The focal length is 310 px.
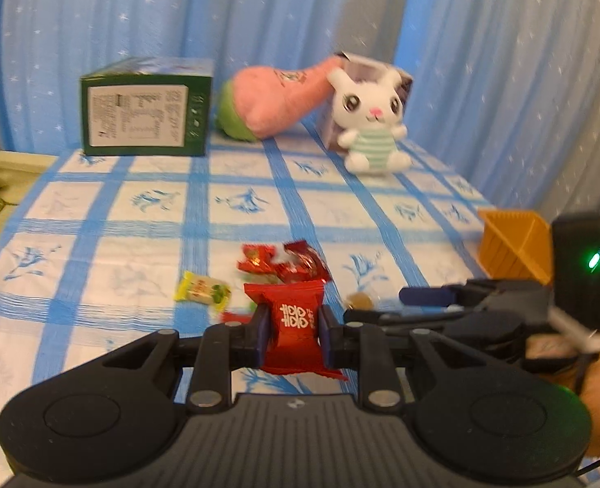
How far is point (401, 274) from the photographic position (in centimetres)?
33.7

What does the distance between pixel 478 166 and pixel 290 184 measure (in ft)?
2.30

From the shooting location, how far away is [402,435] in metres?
0.05

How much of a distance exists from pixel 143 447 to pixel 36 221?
359 millimetres

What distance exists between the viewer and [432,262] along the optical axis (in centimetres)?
36.7

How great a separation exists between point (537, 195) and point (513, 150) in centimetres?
25.8

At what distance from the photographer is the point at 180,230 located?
1.022 ft

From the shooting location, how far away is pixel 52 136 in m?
0.77

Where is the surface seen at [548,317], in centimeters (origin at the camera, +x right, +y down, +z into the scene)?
(14.8, 4.5, 13.3)

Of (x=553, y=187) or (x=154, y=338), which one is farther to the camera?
(x=553, y=187)

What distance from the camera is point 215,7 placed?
584 mm

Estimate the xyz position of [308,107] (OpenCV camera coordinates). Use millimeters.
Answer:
(16, -251, 525)

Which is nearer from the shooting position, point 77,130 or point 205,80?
point 205,80

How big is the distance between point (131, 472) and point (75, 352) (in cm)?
20.8

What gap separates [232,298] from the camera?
10.34 inches

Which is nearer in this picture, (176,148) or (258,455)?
(258,455)

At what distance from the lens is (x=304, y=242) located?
1.067 feet

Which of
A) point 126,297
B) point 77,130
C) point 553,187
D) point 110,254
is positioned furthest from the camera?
point 553,187

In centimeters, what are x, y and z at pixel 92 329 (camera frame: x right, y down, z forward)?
(-16.7, 7.0, 19.8)

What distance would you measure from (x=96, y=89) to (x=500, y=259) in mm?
615

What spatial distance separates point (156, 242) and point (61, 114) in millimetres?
903

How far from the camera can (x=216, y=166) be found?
0.43 metres

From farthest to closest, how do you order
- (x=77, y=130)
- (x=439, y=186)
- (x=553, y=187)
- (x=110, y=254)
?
(x=553, y=187) → (x=77, y=130) → (x=439, y=186) → (x=110, y=254)
